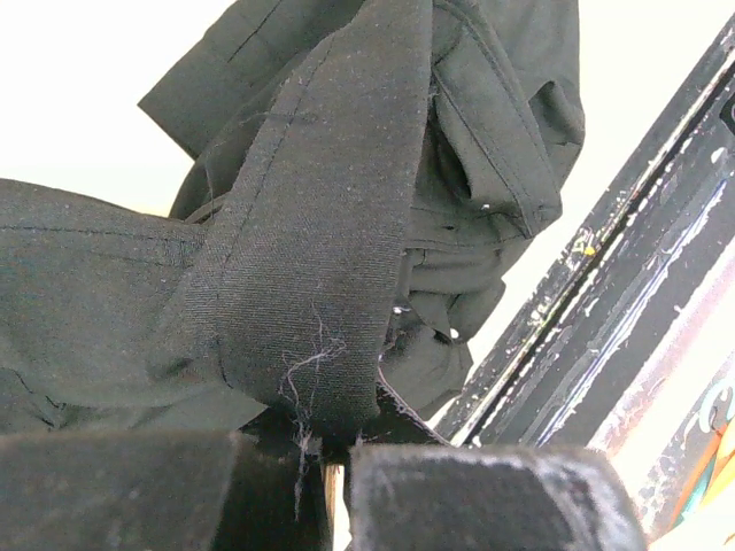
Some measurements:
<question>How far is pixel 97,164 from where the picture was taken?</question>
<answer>25.9 centimetres</answer>
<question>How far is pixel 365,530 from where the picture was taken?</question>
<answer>2.9 centimetres</answer>
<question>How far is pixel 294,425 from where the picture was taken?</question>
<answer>8.2 centimetres</answer>
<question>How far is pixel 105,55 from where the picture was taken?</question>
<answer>25.1 centimetres</answer>
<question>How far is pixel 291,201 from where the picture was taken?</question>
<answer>11.2 centimetres</answer>
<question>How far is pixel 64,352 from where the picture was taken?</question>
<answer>21.6 centimetres</answer>
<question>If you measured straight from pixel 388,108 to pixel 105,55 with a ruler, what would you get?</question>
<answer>22.1 centimetres</answer>
